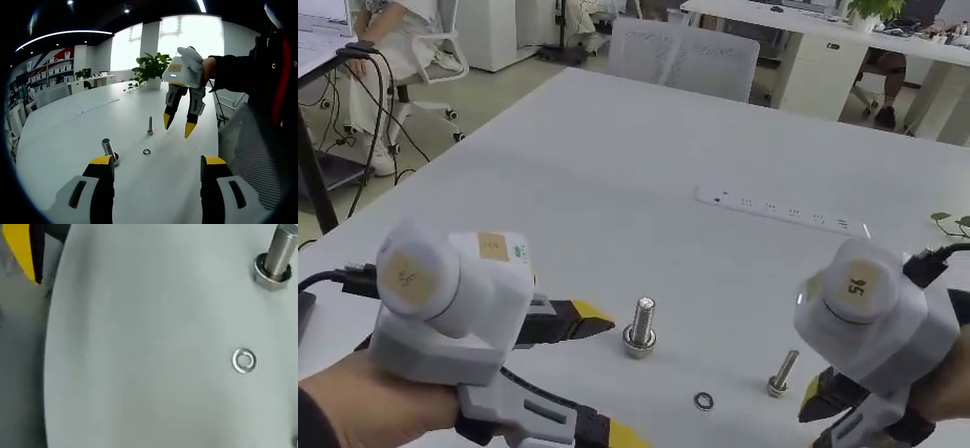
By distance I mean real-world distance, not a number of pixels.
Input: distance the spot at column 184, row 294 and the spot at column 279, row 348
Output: 9.4 cm
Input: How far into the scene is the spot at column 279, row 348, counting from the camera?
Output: 15.4 cm
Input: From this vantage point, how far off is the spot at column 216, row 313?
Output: 17.8 cm
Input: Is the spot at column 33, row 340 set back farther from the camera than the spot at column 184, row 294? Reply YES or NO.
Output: YES
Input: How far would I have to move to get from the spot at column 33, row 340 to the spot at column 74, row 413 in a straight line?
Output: 10.1 cm
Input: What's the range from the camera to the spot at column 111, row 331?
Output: 19.6 cm
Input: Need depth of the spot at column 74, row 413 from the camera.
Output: 17.6 cm
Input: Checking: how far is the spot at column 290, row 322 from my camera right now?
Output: 15.9 cm
